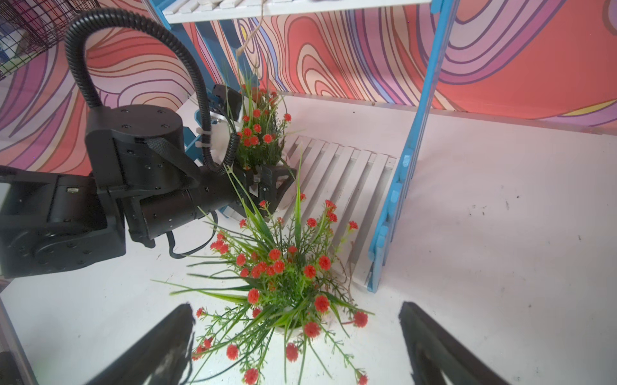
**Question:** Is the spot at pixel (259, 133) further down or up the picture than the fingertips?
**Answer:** up

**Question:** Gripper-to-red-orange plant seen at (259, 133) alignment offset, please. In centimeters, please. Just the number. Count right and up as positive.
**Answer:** (-5.8, +2.5)

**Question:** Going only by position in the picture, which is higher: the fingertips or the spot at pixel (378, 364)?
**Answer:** the fingertips

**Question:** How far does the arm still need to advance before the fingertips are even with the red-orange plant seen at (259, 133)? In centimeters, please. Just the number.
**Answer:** 22.8

